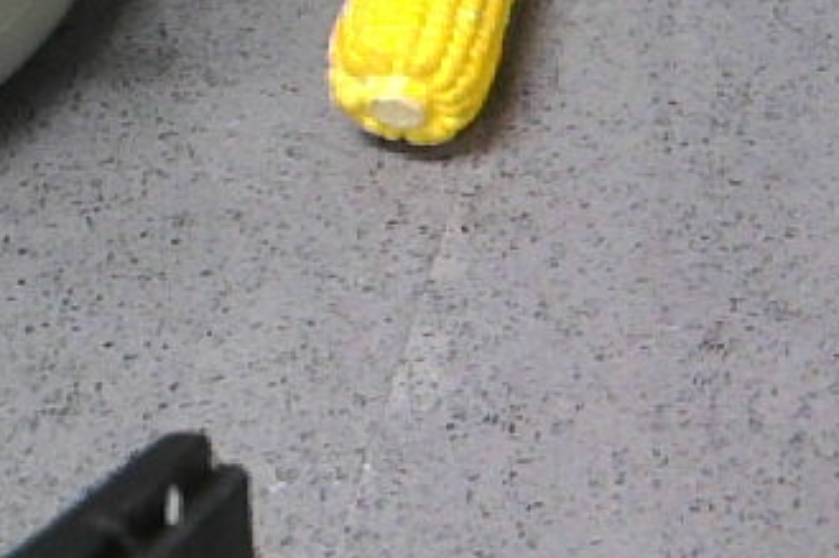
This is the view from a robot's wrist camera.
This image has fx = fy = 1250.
Q: Tell me the sideways offset of the yellow corn relative to the end effector. Use mm.
A: left: 58 millimetres
Q: Suppose you drive the end effector forward by 540 millimetres. Would you still come up short of the yellow corn?
A: nope
